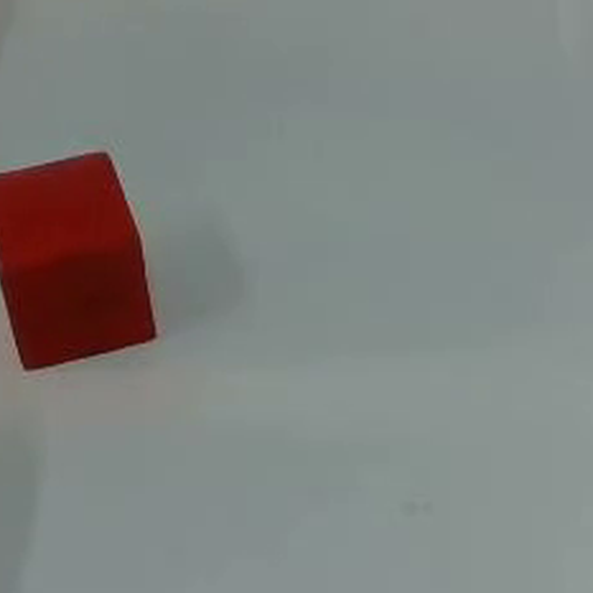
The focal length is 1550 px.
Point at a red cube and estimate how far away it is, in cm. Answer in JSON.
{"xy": [64, 258], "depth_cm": 51.3}
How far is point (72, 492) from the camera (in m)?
0.509
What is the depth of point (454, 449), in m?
0.512
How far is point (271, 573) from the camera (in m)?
0.483
